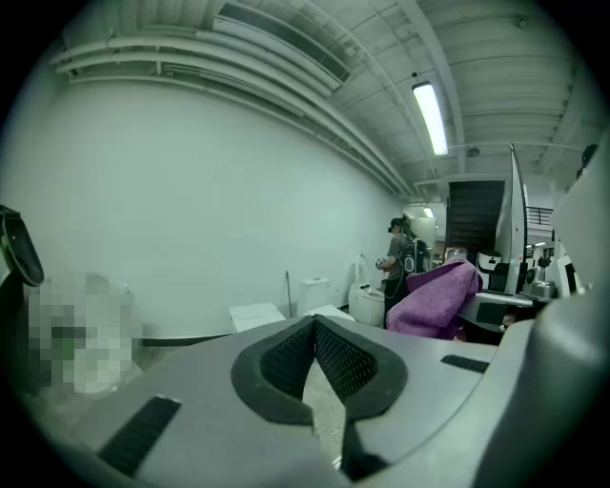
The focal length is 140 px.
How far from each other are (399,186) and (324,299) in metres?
2.902

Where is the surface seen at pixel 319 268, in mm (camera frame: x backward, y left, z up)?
(-2013, -157, -343)

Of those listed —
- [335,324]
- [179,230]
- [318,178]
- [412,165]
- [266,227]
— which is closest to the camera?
[335,324]

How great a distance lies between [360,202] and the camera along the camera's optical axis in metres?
2.470

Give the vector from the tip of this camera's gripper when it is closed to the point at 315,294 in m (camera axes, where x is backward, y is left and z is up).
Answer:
(-1.423, -0.061, -0.508)

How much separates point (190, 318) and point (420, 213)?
5921 millimetres

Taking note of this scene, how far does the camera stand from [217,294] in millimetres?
1252

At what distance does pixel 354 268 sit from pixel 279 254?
147.5 centimetres

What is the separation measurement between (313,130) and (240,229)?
1.561 metres

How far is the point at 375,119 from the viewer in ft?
5.148

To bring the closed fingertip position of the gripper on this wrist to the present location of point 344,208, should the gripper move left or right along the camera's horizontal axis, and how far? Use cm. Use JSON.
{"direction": "right", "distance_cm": 56.2}

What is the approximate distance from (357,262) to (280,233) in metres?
1.338

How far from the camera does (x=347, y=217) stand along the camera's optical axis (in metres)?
2.268

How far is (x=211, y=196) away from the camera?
1.147m

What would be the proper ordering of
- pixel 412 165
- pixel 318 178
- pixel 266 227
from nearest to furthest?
pixel 266 227 < pixel 318 178 < pixel 412 165

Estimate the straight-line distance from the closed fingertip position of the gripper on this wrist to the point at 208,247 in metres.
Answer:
1.422

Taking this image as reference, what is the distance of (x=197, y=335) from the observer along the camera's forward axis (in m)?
1.117

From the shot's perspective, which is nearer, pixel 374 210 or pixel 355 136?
pixel 355 136

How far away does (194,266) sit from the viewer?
111.2cm

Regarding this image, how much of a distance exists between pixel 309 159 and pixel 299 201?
0.604 m

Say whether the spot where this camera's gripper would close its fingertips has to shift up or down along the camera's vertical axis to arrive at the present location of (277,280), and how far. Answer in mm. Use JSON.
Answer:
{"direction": "down", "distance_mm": 378}

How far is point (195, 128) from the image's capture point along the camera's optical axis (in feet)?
3.056

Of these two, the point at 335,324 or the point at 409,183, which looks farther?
the point at 409,183

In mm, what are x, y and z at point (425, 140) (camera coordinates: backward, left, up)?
(-1509, -1743, 1551)

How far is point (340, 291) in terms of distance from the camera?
2.348 meters

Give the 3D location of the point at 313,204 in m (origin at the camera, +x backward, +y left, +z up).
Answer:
(-1.844, -0.058, 0.521)

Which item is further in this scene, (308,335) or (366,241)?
(366,241)
